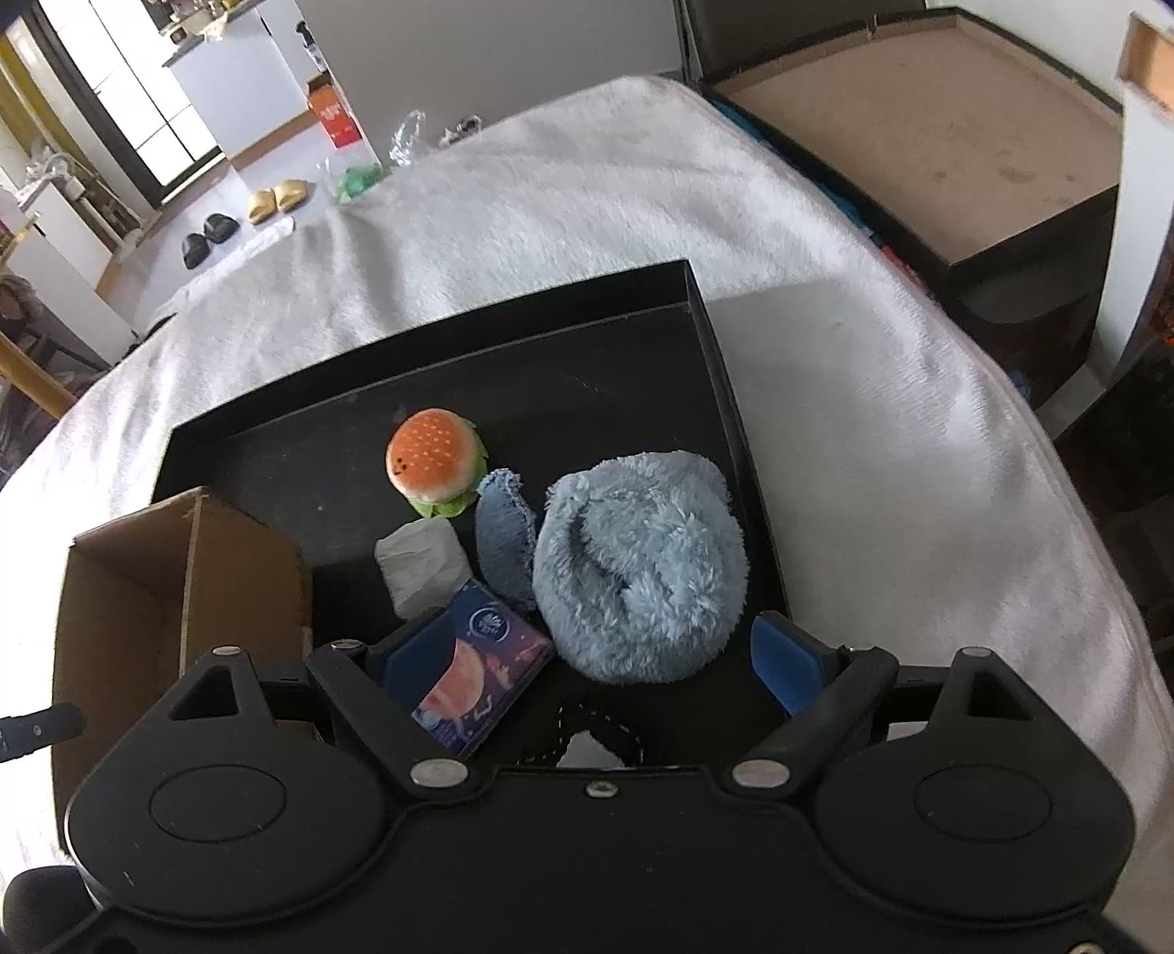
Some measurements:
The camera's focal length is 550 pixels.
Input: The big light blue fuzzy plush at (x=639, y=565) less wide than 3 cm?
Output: no
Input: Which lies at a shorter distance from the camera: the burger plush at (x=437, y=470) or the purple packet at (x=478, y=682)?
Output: the purple packet
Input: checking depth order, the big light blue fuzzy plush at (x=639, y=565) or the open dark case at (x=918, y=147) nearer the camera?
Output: the big light blue fuzzy plush
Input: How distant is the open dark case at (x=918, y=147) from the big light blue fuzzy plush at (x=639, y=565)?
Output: 43.9 cm
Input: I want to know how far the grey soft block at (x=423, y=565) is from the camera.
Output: 24.0 cm
